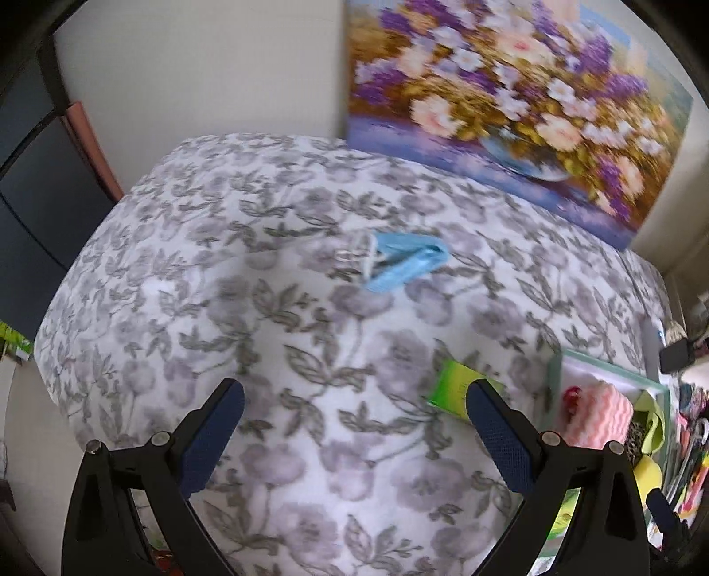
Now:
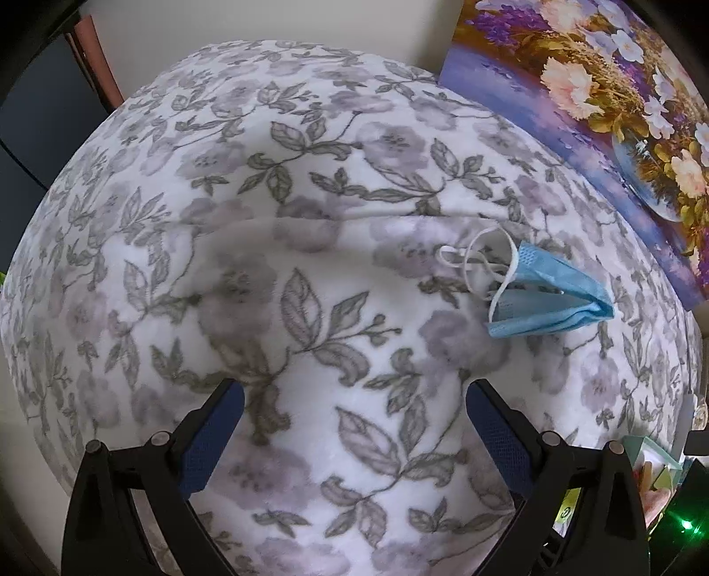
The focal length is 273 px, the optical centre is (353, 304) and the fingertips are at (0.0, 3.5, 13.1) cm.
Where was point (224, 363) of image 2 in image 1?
[223, 332]
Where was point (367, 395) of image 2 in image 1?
[300, 335]
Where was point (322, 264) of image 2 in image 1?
[272, 274]
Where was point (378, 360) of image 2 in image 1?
[305, 316]
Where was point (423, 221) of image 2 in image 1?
[326, 240]
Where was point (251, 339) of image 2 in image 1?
[237, 317]
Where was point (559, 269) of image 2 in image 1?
[398, 239]
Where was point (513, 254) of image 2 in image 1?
[372, 240]
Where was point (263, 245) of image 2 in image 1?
[240, 270]
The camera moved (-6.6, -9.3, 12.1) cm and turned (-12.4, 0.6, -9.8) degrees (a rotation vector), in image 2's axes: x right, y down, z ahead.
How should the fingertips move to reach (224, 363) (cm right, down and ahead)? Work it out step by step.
In image 1: (223, 332)
Lens distortion: noticeable, but triangulation still works here
Corrected for the turn = (223, 332) rotated by (12.4, -0.6, 9.8) degrees = (220, 250)
Parallax in y = 250 - 363 = -113 px
Pixels from centre = 250 - 304 = -54 px
Depth = (focal length × move down - pixels from centre × move ahead) / parallax = (273 × (-9.3) - (-54) × 12.1) / (-113) = (-2538.9 - (-653.4)) / (-113) = -1885.5 / (-113) = 16.7 cm
Right of the camera ≈ -8.7 cm
Down from the camera ≈ 4.0 cm
From the fingertips = (right, down, depth) - fingertips = (-8.7, 4.0, 16.7) - (0.0, 3.5, 13.1) = (-8.7, 0.5, 3.6) cm
Between the fingers? no
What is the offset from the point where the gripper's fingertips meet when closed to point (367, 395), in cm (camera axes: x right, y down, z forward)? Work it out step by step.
In image 1: (300, 335)
Lens distortion: small
Corrected for the turn = (300, 335) rotated by (12.4, -0.6, 9.8) degrees = (297, 266)
Parallax in y = 266 - 395 = -129 px
Pixels from centre = 266 - 304 = -38 px
Depth = (focal length × move down - pixels from centre × move ahead) / parallax = (273 × (-9.3) - (-38) × 12.1) / (-129) = (-2538.9 - (-459.8)) / (-129) = -2079.1 / (-129) = 16.1 cm
Right of the camera ≈ 0.8 cm
Down from the camera ≈ 5.6 cm
From the fingertips = (right, down, depth) - fingertips = (0.8, 5.6, 16.1) - (0.0, 3.5, 13.1) = (0.8, 2.1, 3.0) cm
Between the fingers? no
